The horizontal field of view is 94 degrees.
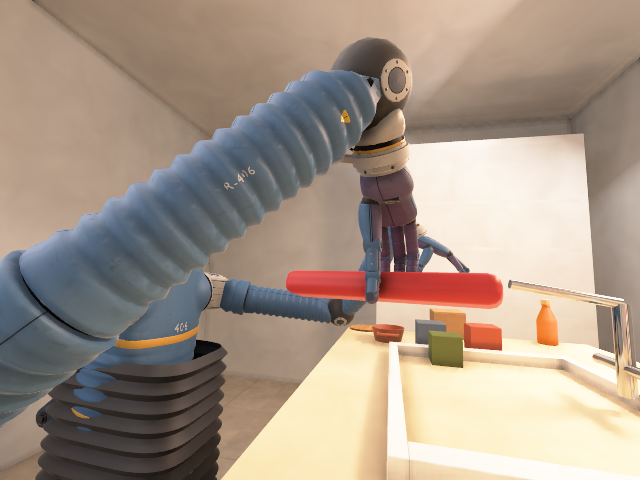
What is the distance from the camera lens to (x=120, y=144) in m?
2.373

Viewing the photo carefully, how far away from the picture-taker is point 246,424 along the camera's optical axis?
7.397ft

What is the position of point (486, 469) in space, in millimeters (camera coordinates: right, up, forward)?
(182, -251, 328)

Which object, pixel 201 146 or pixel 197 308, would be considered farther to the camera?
pixel 197 308

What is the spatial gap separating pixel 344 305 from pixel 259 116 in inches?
37.23

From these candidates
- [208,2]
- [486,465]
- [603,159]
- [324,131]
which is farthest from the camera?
[603,159]

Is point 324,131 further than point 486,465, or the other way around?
point 486,465

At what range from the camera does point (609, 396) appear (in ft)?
2.087

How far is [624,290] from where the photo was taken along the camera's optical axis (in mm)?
2185

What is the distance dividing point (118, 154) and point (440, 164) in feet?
8.397

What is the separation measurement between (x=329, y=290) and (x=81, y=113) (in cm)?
253.8

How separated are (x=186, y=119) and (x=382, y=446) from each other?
11.326ft

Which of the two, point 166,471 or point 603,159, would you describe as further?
point 603,159

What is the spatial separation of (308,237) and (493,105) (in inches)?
84.58

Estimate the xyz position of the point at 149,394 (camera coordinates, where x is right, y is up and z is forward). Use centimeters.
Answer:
(-41.8, -37.9, 73.5)

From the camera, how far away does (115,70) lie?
2326 mm

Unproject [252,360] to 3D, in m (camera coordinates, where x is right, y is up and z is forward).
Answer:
(-0.740, -1.321, 3.283)

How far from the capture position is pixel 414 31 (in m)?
1.913

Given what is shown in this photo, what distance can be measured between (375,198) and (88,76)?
105.77 inches

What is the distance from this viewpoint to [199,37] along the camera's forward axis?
2.023 m

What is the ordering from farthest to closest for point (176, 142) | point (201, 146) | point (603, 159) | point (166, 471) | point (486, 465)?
1. point (176, 142)
2. point (603, 159)
3. point (166, 471)
4. point (486, 465)
5. point (201, 146)

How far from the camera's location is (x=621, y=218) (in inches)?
87.31

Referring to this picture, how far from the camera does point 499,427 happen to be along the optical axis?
1.591 feet
